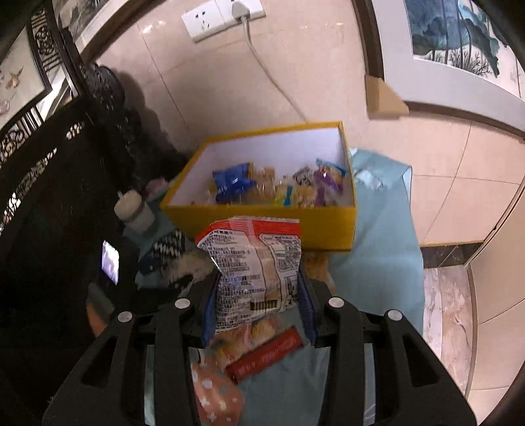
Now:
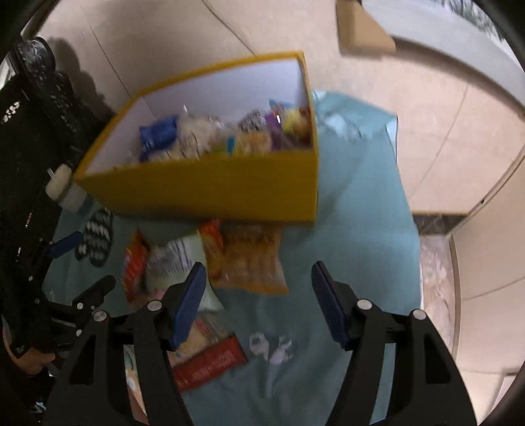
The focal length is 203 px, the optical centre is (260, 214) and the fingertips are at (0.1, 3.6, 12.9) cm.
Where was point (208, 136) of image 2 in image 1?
[271, 185]
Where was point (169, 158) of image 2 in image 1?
[240, 199]
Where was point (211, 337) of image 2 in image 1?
[278, 328]
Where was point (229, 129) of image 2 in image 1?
[286, 179]
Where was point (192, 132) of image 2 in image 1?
[258, 180]
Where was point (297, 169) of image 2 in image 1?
[341, 217]
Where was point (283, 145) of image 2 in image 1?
[327, 195]
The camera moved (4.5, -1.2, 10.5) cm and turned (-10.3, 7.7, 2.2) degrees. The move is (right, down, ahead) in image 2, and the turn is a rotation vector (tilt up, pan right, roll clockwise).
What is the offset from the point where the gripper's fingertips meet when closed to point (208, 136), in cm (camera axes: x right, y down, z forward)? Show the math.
Match in image 1: (271, 185)
Lens distortion: too large to triangulate
Estimated depth: about 24.2 cm
Right of the camera: about -6.7 cm
Down from the camera: about -10.2 cm
Offset = (right, down, depth) - fingertips = (-6.7, -10.2, 24.2) - (0.1, 3.6, 12.9) = (-6.8, -13.8, 11.3) cm
Between the fingers? no
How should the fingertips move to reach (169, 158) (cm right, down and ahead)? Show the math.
Match in image 1: (240, 199)
Lens distortion: too large to triangulate
Estimated depth: about 23.4 cm
Right of the camera: about -11.7 cm
Down from the camera: about -7.3 cm
Offset = (right, down, depth) - fingertips = (-11.7, -7.3, 23.4) - (0.1, 3.6, 12.9) = (-11.8, -10.9, 10.5) cm
Between the fingers? no
